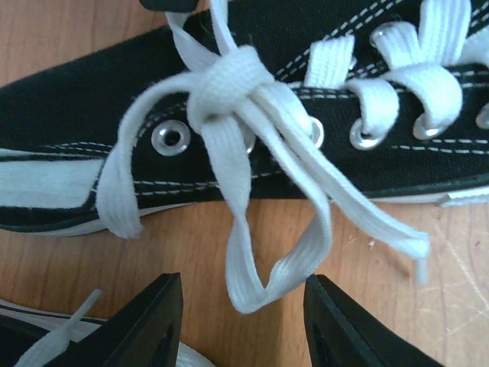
Query: hey, could you tell me where the shoe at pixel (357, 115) is compared to the gripper's fingertips? i'd like x, y, z in mm, with the camera's axes being x right, y forward, z up.
Result: (27, -23, 51)
Query: Where does the knot lie, in mm, relative to the point between the gripper's closed fingertips? Use camera axes x right, y forward, z up.
Result: (-3, -35, 55)
Query: Tell me the x, y, z offset in mm from the gripper's fingertips to the metal eyelet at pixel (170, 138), along camera axes x right, y forward, z up.
Result: (-19, -18, 46)
